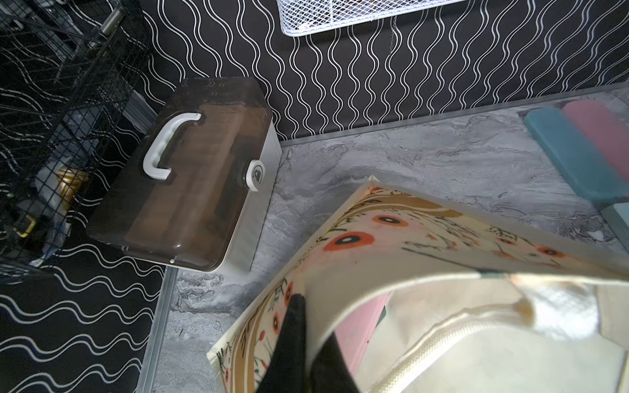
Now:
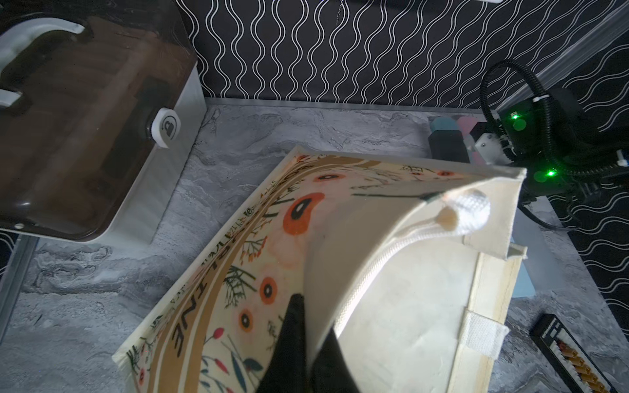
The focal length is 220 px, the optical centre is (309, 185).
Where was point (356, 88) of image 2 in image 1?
[421, 102]
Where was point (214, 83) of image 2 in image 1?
[286, 128]
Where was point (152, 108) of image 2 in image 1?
[245, 162]
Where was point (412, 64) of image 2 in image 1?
[484, 62]
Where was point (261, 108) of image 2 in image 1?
[327, 141]
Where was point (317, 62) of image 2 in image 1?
[375, 88]
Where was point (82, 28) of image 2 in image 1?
[199, 115]
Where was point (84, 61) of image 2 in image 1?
[202, 138]
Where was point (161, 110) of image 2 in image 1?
[251, 162]
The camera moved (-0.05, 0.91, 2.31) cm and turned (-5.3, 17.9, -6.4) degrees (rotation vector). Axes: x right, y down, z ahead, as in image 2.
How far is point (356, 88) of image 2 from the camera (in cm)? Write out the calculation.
Match in image 1: (421, 102)
Lens distortion: small, but non-square pixels can throw off triangulation
Depth ≈ 58.3 cm
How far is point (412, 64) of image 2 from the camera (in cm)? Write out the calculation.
Match in image 1: (484, 62)
Lens distortion: small, but non-square pixels can throw off triangulation
Depth ≈ 54.3 cm
